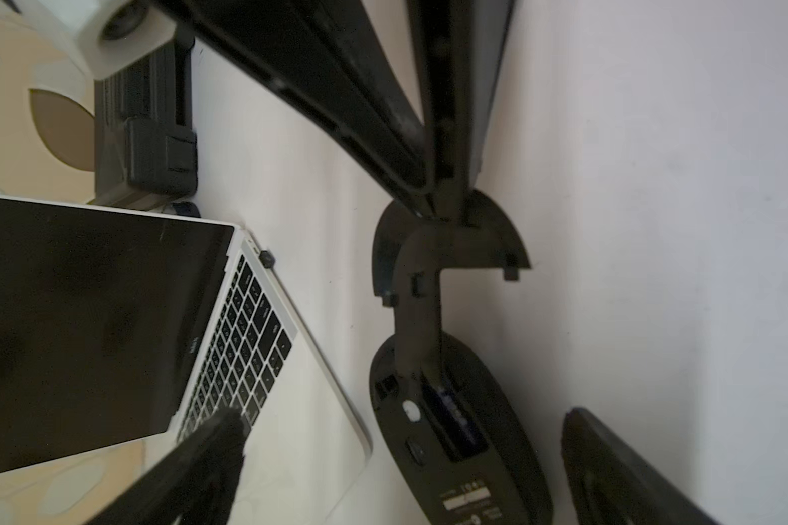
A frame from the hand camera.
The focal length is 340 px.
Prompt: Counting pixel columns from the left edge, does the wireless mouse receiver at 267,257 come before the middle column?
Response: Yes.

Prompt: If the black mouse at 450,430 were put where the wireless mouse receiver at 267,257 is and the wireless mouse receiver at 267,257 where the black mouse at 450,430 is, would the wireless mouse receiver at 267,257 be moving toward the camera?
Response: Yes.

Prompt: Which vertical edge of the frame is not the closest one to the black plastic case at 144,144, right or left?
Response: Right.

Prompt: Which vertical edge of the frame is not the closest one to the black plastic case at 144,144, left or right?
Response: Right.

